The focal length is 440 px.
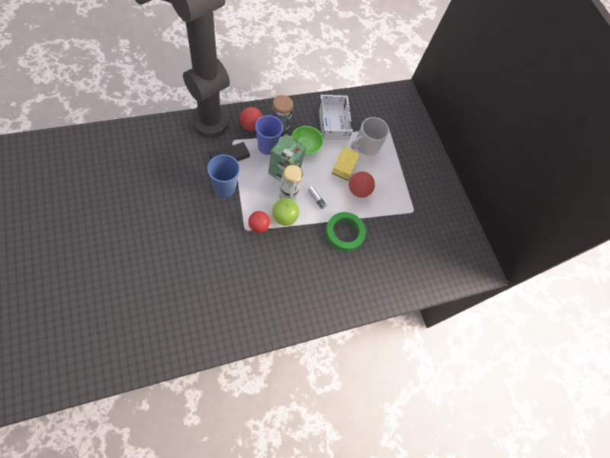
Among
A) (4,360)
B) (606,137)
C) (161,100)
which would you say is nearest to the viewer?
(606,137)

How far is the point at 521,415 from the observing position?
5.694ft

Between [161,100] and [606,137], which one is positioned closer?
[606,137]

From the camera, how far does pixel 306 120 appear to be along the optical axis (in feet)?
4.57

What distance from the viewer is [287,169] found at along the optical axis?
3.767 ft

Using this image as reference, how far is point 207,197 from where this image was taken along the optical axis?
123.3cm

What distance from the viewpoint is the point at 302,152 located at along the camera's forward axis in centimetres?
119.1

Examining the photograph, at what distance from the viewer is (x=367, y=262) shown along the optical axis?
1224 millimetres

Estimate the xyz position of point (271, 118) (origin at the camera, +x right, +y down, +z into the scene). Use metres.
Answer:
(-0.095, -0.317, 1.255)

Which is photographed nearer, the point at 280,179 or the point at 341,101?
the point at 280,179

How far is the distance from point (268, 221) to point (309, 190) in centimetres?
16.9

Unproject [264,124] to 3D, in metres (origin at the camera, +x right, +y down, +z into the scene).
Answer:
(-0.117, -0.305, 1.270)

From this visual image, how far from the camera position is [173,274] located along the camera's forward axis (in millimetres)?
1131

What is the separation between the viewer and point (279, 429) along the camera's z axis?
158.9 cm

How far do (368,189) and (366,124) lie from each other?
0.23 meters

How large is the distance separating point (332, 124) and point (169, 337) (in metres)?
0.80

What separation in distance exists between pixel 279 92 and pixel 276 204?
1.20m
